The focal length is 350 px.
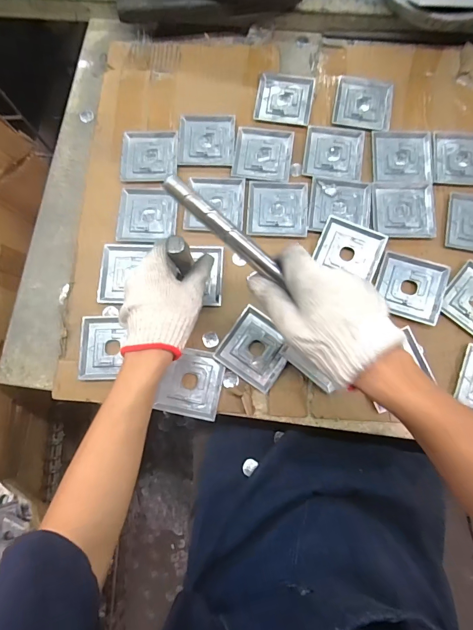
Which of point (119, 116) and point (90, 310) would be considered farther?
point (119, 116)

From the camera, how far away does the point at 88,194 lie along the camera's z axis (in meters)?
0.565

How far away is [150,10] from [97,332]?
524mm

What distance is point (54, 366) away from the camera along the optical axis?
1.648 ft

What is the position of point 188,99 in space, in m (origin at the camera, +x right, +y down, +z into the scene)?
(-0.081, -0.363, 0.591)

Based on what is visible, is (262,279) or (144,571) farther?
(144,571)

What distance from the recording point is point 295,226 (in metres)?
0.527

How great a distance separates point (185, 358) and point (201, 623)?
0.283 m

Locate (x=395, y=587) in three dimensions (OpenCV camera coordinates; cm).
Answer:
(18.7, 32.1, 41.2)

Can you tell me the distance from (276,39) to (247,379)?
59.1 cm

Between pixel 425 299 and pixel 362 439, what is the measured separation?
8.58 inches

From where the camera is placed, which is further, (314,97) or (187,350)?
(314,97)

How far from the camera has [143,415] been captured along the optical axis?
1.247ft

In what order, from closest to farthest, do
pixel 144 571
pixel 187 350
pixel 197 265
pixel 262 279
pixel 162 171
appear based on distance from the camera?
pixel 262 279 → pixel 197 265 → pixel 187 350 → pixel 162 171 → pixel 144 571

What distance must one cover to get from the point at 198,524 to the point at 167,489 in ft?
2.353

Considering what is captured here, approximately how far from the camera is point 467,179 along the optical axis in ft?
1.779

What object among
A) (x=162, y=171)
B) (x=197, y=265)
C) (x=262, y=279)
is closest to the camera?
(x=262, y=279)

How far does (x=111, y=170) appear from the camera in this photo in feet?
1.865

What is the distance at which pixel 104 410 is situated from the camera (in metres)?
0.368

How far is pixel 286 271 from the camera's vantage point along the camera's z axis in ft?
1.036

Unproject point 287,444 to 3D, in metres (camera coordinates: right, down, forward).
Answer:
(0.073, 0.185, 0.499)

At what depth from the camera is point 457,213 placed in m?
0.527
